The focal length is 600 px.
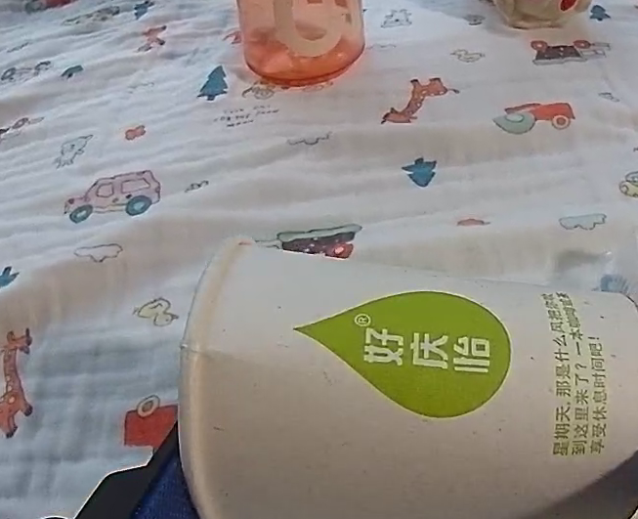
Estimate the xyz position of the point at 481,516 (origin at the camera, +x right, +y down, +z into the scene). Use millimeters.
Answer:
(27, 46, 98)

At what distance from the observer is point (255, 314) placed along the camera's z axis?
101mm

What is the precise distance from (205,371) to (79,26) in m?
0.434

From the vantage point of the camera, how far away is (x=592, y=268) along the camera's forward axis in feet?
0.747

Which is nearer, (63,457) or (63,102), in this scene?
(63,457)

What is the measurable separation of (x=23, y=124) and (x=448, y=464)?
1.172 feet

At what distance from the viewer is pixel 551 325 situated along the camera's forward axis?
103 millimetres

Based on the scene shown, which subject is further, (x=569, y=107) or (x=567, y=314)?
(x=569, y=107)

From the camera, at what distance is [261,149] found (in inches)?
11.89

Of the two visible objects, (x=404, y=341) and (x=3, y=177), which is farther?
(x=3, y=177)

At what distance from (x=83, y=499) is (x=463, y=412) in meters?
0.155

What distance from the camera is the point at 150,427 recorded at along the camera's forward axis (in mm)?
206

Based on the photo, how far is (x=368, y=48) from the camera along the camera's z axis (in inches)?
14.25

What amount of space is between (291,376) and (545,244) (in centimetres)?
17.5

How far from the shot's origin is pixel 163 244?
263 millimetres

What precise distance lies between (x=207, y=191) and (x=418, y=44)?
0.559ft

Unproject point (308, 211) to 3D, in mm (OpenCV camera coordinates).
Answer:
(-5, -21, 268)

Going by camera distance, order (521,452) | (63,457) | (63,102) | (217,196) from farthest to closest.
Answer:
1. (63,102)
2. (217,196)
3. (63,457)
4. (521,452)

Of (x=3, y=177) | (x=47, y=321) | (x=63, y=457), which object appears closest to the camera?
(x=63, y=457)

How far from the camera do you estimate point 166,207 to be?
0.281 metres

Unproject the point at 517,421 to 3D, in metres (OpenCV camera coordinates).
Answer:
(0.033, 0.028, 0.095)

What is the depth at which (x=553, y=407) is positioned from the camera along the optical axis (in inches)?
3.75

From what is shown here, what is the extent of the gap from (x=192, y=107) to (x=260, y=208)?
0.335 feet
